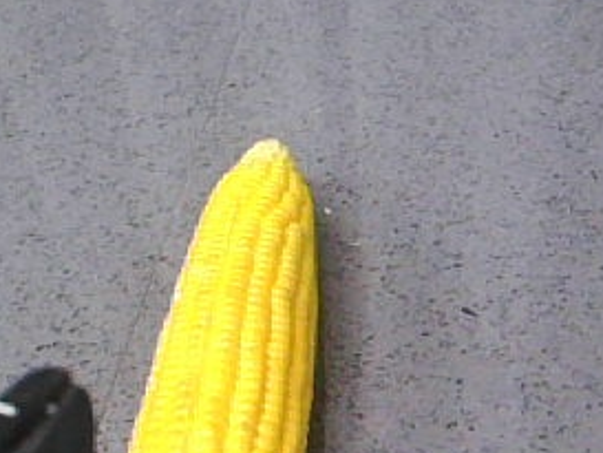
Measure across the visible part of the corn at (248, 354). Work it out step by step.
Actual size ≈ 4.8 cm
Endpoints: (162, 333), (312, 371)
Apparent size = sqrt((312 - 162)^2 + (371 - 333)^2) = 155 px
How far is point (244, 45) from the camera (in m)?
0.556
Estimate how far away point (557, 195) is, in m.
0.452
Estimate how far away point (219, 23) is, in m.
0.576
